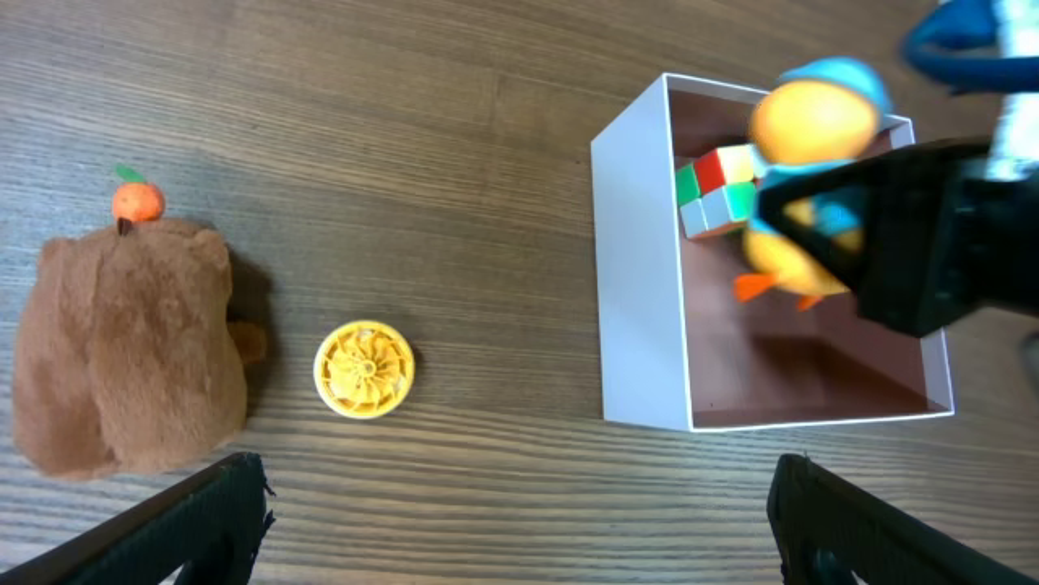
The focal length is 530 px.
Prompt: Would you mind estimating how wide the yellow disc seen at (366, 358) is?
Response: 50mm.

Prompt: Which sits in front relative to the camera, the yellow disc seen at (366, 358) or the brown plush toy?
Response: The brown plush toy.

